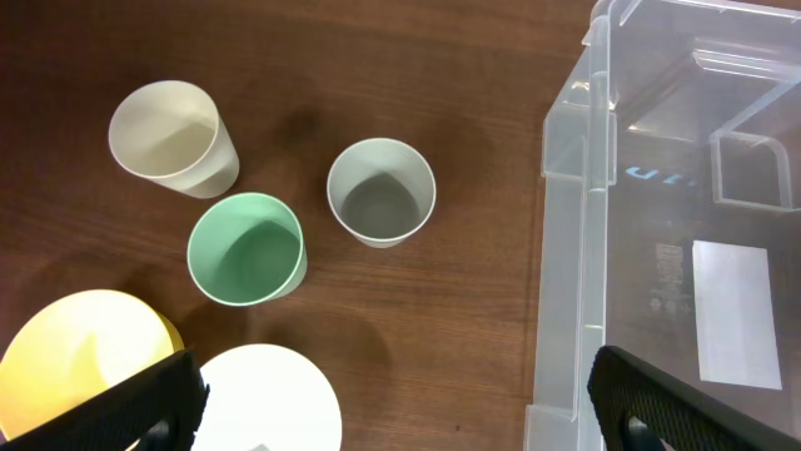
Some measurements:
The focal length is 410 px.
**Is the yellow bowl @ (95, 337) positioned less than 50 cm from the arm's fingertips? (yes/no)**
yes

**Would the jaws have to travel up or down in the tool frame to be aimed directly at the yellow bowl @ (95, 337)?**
down

